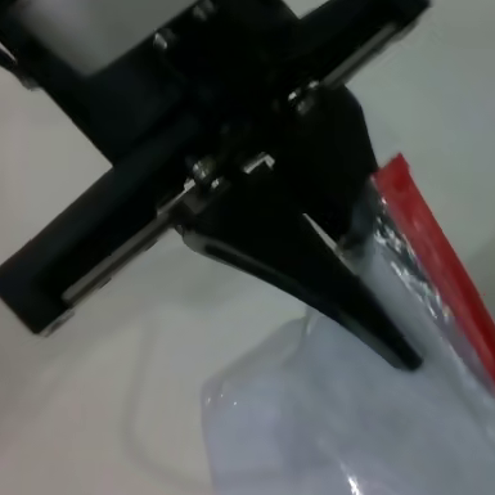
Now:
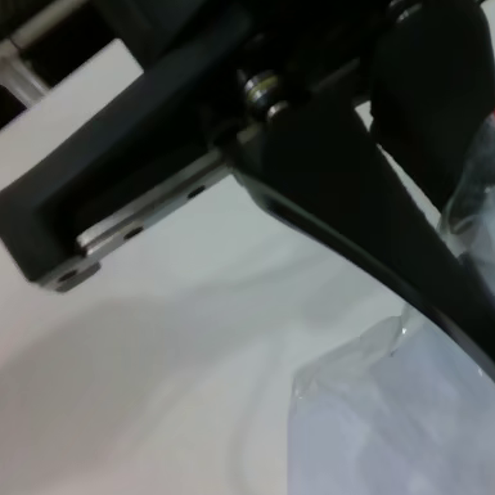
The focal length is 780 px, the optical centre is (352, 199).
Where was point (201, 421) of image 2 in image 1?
[85, 411]
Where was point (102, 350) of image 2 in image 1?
out of view
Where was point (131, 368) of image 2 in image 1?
[8, 369]
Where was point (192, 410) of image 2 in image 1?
[75, 403]
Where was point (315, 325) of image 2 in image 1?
[186, 316]
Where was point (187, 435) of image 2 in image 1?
[72, 425]
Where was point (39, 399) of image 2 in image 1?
out of view
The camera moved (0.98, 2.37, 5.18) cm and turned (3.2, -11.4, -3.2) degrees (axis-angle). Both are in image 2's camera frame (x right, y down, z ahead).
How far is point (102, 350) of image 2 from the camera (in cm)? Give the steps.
In image 1: out of view, so can't triangulate
Depth ≈ 45.1 cm
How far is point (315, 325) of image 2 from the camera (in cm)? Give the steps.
In image 1: (186, 316)
Lens distortion: small
With the camera's turn undone = (186, 316) rotated by (-3.2, 11.4, 3.2) degrees = (335, 353)
Shift in y = 353 − 325 = 28 px
Pixels from centre = 353 − 199 = 154 px
Depth = (focal length × move down − pixels from centre × move ahead) ÷ shift = (780 × 2.37 − 154 × 5.18) ÷ 28 = (1848.6 − 797.72) ÷ 28 = 1050.88 ÷ 28 = 37.5 cm
